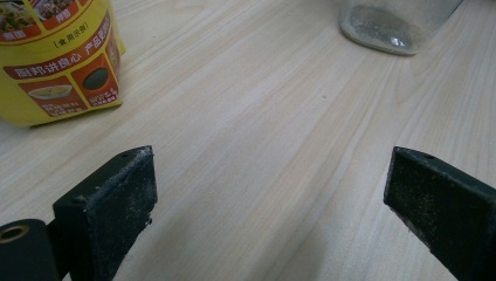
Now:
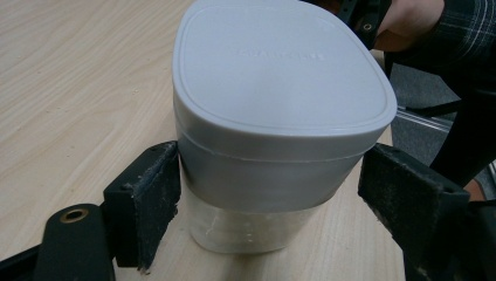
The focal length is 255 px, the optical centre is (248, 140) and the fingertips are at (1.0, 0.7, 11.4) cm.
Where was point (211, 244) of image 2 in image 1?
[352, 29]
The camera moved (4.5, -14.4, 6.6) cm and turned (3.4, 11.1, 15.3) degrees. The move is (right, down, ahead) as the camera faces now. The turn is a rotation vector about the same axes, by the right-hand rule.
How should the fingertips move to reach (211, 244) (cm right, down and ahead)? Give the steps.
In image 1: (352, 29)
Lens distortion: small
With the camera's turn undone = (352, 29) rotated by (-3.4, -11.1, -15.3) degrees = (269, 36)
Shift in y = 36 - 244 = -208 px
Pixels from centre = 36 - 140 = -104 px
Depth = (focal length * move down - pixels from centre * move ahead) / shift = (255 * (-14.4) - (-104) * 6.6) / (-208) = (-3672 - (-686.4)) / (-208) = -2985.6 / (-208) = 14.4 cm
Right of the camera = (x - centre x) * depth / focal length = (211 - 248) * 14.4 / 255 = -2.1 cm
Down from the camera = (y - centre y) * depth / focal length = (244 - 140) * 14.4 / 255 = 5.9 cm
Offset = (right, down, depth) - fingertips = (-2.1, 5.9, 14.4) - (1.0, 0.7, 11.4) = (-3.1, 5.2, 3.0) cm
Between the fingers? no
